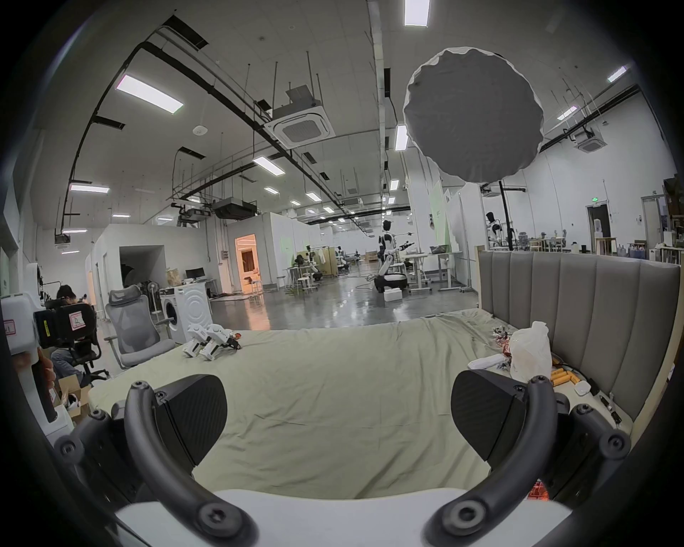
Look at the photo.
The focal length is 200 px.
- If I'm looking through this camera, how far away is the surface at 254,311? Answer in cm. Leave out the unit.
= 421.8
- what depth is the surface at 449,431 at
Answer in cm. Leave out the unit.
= 33.5
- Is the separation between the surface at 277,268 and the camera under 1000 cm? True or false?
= true
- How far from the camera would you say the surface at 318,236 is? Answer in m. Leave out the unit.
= 7.907
